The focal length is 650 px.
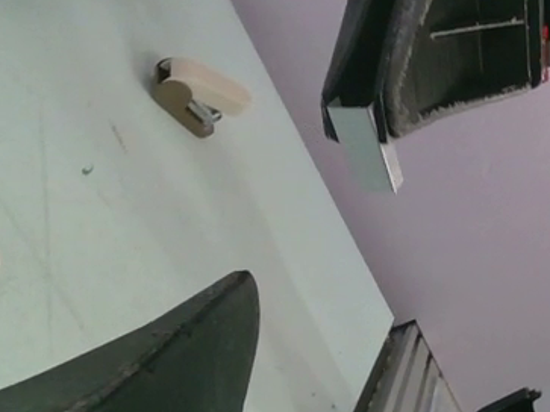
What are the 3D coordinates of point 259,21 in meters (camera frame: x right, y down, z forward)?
(-0.014, -0.211, 0.768)

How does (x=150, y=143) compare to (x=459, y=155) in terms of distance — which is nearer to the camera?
(x=150, y=143)

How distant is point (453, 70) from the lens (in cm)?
19.5

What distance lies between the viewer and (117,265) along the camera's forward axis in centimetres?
37.9

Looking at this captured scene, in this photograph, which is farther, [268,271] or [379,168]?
[268,271]

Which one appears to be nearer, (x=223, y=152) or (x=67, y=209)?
(x=67, y=209)

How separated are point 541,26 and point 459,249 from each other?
1.872 feet

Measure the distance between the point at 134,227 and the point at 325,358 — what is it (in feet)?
0.706

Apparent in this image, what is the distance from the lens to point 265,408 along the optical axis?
1.430ft

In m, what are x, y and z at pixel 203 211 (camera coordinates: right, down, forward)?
(-0.047, 0.004, 0.483)

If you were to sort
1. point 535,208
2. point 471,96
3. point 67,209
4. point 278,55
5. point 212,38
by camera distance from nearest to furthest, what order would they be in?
point 471,96, point 67,209, point 212,38, point 535,208, point 278,55

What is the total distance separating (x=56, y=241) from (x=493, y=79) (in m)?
0.232

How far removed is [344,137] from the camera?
16.7 centimetres

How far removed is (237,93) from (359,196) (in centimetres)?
30.2

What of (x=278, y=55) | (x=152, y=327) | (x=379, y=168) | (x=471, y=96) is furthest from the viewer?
(x=278, y=55)

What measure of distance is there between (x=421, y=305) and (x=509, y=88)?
0.605m

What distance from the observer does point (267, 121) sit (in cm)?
66.3

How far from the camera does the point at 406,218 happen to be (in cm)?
76.2

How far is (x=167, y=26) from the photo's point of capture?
1.849 ft

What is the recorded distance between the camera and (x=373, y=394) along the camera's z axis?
1.970 ft

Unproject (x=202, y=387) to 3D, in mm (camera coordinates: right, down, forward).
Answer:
(-12, 31, 116)

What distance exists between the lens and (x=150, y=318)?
38.1 centimetres

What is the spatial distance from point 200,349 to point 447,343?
0.715 m
